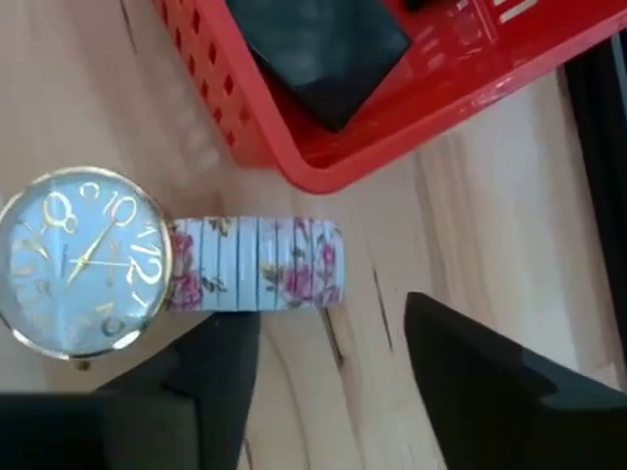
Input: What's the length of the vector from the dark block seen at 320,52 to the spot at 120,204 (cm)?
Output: 6.5
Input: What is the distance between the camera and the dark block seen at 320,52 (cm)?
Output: 11.4
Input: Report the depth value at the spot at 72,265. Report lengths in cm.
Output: 8.8
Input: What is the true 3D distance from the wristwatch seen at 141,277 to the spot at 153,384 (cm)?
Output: 3.5
